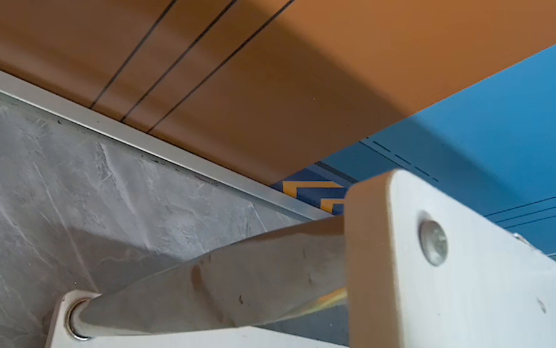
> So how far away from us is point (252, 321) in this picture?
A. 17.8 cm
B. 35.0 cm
A
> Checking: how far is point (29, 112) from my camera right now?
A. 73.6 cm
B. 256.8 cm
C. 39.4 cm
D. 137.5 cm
C
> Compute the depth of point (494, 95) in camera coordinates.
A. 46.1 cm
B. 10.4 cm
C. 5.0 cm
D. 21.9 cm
A
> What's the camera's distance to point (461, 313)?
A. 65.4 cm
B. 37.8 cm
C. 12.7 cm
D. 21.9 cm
C
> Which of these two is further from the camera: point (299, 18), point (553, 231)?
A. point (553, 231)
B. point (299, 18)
A
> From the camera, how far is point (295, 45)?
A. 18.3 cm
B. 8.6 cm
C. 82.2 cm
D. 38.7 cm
D
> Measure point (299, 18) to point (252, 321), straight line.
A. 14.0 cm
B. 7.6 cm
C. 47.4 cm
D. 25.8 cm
D
